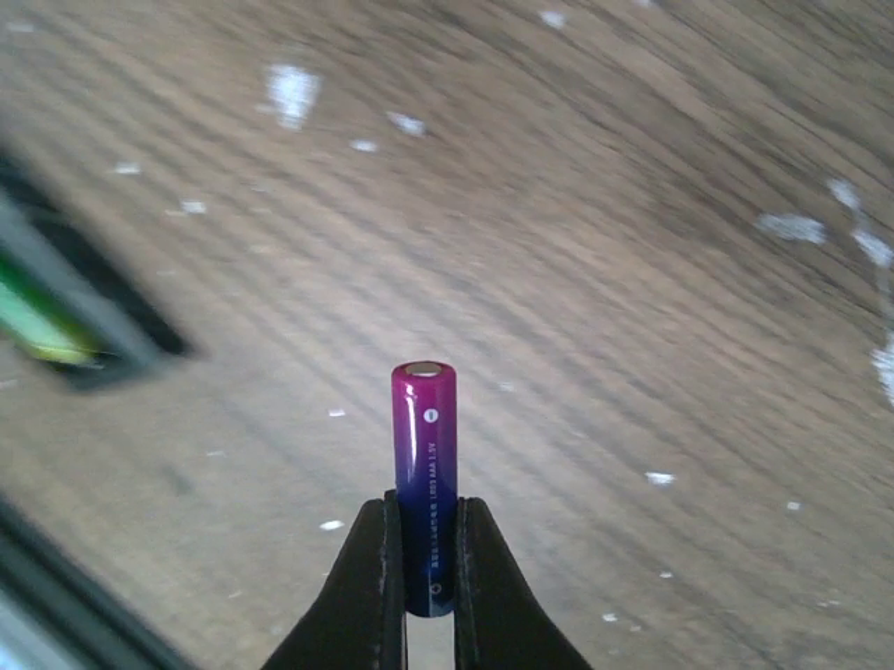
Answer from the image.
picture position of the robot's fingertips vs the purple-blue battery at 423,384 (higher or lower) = Lower.
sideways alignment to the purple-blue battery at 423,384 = Left: 5 mm.
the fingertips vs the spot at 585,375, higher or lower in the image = Lower.
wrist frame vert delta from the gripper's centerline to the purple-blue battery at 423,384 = Up: 31 mm.
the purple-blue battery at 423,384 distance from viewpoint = 80 mm.
